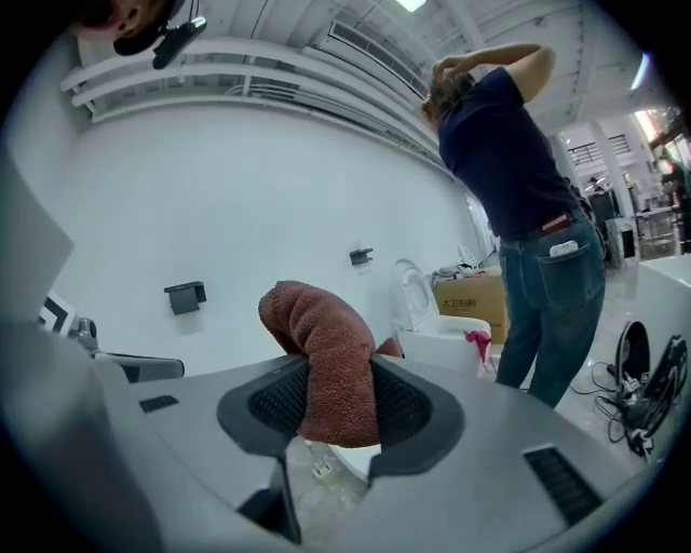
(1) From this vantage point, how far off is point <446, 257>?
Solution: 85.5 inches.
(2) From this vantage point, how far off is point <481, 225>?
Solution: 151.4 inches.
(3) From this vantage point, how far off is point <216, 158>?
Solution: 29.8 inches.
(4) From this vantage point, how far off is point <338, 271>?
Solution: 45.3 inches.
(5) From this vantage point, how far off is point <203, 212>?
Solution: 27.9 inches.
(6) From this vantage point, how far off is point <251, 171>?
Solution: 34.9 inches.
